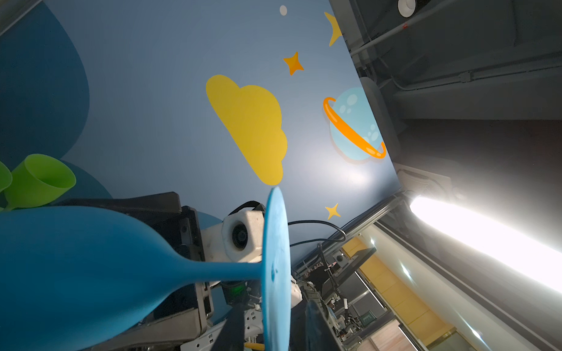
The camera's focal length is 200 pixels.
**Question:** Looking at this photo, is the spot at pixel 458,51 or the spot at pixel 36,307 farther from where the picture was taken?
**Answer:** The spot at pixel 458,51 is farther.

**Question:** Which of the spot at pixel 43,89 and the spot at pixel 438,30 is the camera farther from?
**Answer:** The spot at pixel 438,30, it's more distant.

**Question:** i need the depth for the spot at pixel 370,121
(Unit: inches)
**Answer:** Close to 29.1 inches.

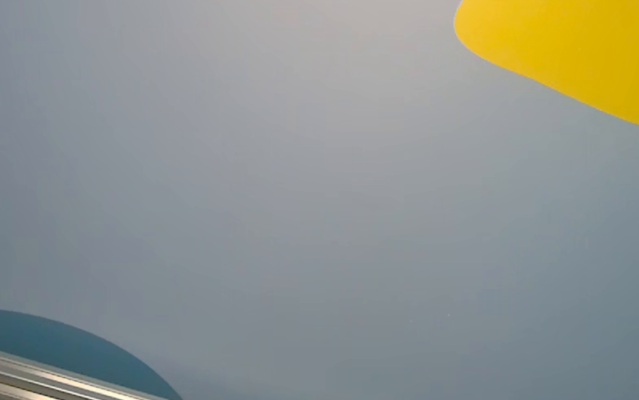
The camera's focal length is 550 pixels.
**Question:** Looking at this photo, is the spot at pixel 565,375 or the spot at pixel 311,180 farther from where the picture was taken?
**Answer:** The spot at pixel 565,375 is farther.

**Question:** i need the depth for the spot at pixel 73,277
(Unit: inches)
**Answer:** Close to 19.7 inches.

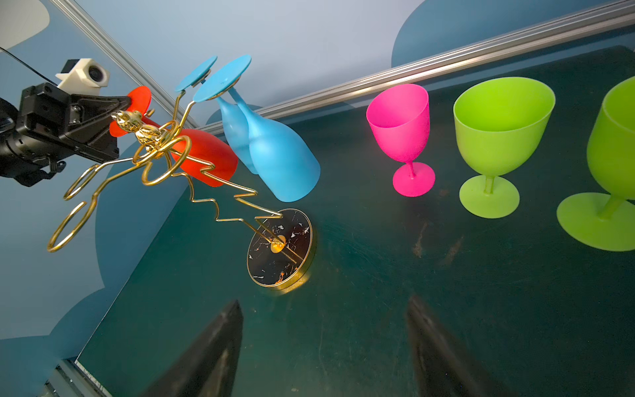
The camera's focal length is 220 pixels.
**Question:** Looking at this photo, is the spot at pixel 312,116 or the spot at pixel 446,288 farther from where the picture was taken?
**Answer:** The spot at pixel 312,116 is farther.

**Question:** i need the depth for the spot at pixel 546,66
(Unit: inches)
**Answer:** Close to 17.2 inches.

